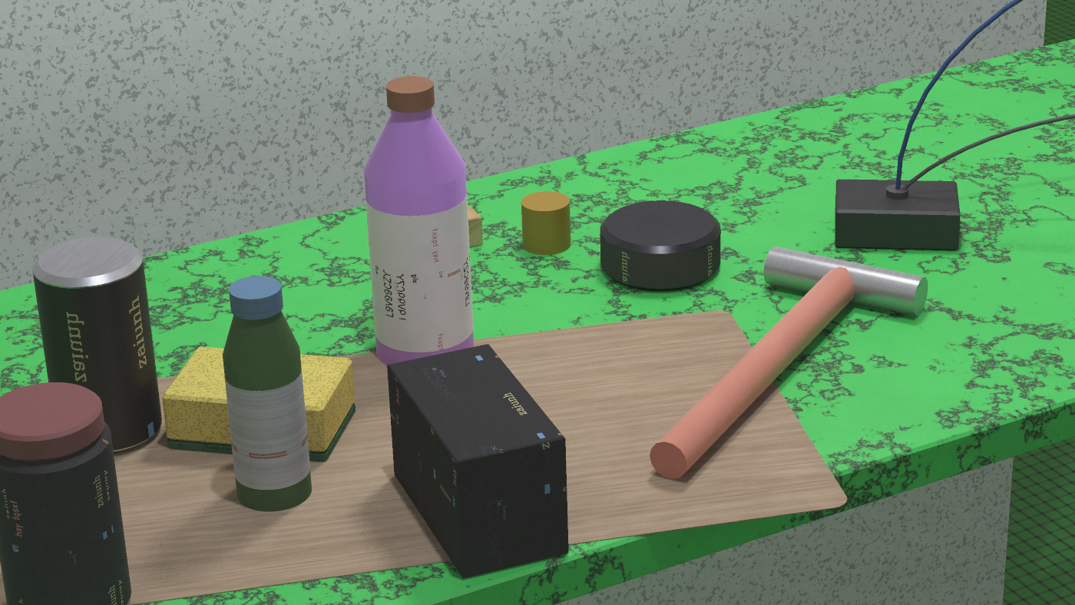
Straight-line distance, the bottle @ (266, 399) to the cylinder @ (546, 223): 1.3 ft.
The depth of the can @ (660, 246) is 5.2 ft.
Seen from the camera, the bottle @ (266, 399) lies at a depth of 4.3 ft.
A straight line from the can @ (660, 246) to the spot at pixel (318, 560) would be 1.3 ft long.
Along the camera's viewing axis, the cylinder @ (546, 223) is 5.4 ft out.
